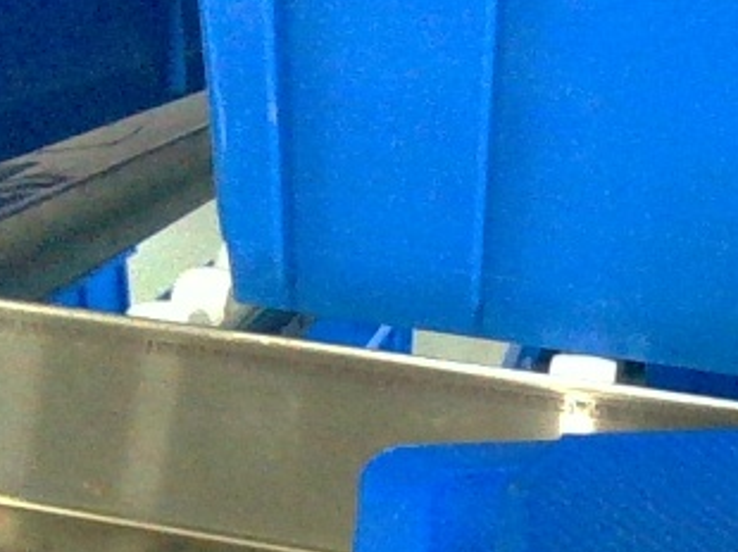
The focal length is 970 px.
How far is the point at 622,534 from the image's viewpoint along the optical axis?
65mm

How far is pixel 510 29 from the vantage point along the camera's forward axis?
0.908 ft

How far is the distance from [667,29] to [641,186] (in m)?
0.045

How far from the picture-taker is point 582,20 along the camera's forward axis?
26.8 cm

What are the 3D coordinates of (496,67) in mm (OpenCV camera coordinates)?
(37, -59, 283)

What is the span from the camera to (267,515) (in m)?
0.309

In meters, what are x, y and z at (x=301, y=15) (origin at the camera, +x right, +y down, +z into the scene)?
(-0.018, -0.074, 0.296)

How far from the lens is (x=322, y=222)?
0.315 m

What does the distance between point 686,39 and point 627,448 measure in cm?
21.8

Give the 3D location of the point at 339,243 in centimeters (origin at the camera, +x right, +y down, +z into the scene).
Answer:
(-0.8, -0.9, 31.5)

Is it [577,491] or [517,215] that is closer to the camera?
[577,491]

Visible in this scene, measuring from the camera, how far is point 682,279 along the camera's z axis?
0.286m

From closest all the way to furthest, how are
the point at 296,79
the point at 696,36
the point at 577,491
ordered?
the point at 577,491 < the point at 696,36 < the point at 296,79

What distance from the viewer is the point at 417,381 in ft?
0.987

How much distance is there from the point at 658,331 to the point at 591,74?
0.266ft

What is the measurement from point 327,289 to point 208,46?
0.079m

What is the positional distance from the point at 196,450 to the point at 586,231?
0.453 ft

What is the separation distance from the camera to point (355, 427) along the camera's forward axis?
12.04 inches

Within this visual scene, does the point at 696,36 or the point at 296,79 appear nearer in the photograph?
the point at 696,36

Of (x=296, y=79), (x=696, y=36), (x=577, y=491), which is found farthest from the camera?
(x=296, y=79)

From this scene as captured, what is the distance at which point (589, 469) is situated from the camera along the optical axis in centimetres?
6.9

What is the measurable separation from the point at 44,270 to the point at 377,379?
0.520 feet
